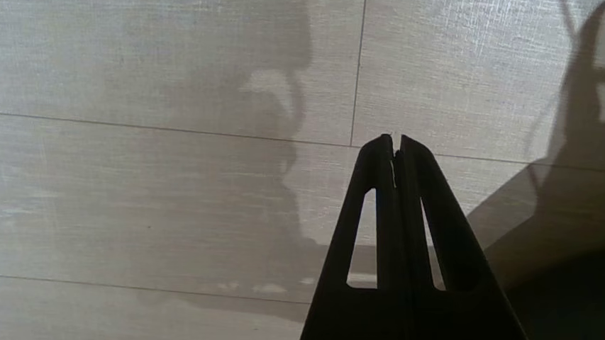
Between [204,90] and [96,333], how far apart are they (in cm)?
34.2

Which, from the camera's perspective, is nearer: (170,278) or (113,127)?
(113,127)

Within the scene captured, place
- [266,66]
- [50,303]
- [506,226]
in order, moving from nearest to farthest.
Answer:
[266,66], [506,226], [50,303]

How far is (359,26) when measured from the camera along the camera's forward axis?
1.310ft

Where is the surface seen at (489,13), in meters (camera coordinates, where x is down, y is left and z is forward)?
(-0.136, -0.162, 0.380)

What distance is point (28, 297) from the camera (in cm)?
57.0

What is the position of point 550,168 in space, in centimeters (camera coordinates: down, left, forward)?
(-0.1, -24.5, 42.9)

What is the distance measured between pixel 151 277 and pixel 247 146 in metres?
0.201

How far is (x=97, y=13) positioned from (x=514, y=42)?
36.9 centimetres

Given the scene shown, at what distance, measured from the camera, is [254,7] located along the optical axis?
0.405 metres

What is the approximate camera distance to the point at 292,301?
52.9 cm

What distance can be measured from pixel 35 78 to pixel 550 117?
48.6cm

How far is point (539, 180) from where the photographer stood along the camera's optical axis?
435 mm

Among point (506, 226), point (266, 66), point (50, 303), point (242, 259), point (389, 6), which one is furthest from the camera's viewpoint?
point (50, 303)

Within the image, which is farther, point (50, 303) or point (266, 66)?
point (50, 303)

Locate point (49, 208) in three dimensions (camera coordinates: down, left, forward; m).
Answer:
(0.041, 0.265, 0.516)

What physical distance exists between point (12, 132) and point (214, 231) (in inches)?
8.59

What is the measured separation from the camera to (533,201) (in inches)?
17.51

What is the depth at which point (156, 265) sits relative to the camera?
0.530m

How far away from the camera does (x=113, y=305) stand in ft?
1.837

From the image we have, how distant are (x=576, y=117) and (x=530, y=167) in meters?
0.063

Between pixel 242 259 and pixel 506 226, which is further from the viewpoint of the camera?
pixel 242 259

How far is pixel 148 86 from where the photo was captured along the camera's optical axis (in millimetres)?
446
